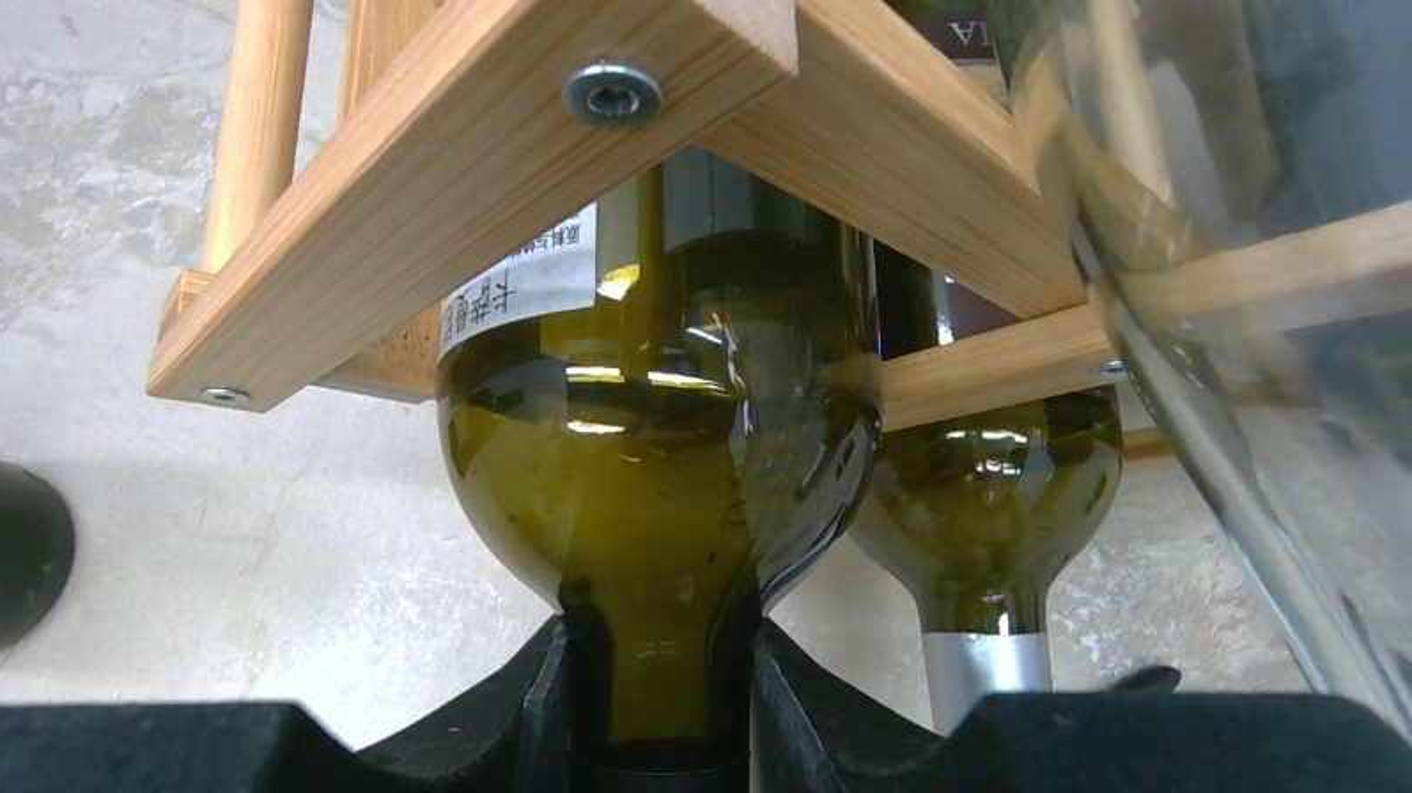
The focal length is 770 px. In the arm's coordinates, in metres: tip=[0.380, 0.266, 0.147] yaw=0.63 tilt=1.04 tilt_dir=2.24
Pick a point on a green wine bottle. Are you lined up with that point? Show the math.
Green wine bottle: pixel (658, 478)
Spot straight below the gripper: (662, 623)
Gap right in the picture ~ 0.003 m
Gap up in the picture ~ 0.015 m
Picture right, in the arm's axes = (cos(yaw), sin(yaw)) = (cos(0.63), sin(0.63)) = (0.808, 0.589)
Picture up, in the arm's axes = (-sin(yaw), cos(yaw)) = (-0.589, 0.808)
Move = gap right * picture right + gap up * picture up = 0.003 * (0.808, 0.589) + 0.015 * (-0.589, 0.808) = (-0.006, 0.014) m
Target = tip + move = (0.380, 0.266) + (-0.006, 0.014) = (0.374, 0.280) m
Length of the move = sqrt((-0.006)**2 + 0.014**2) = 0.015 m
Lined up (within 0.02 m)? 0.015 < 0.02, so yes
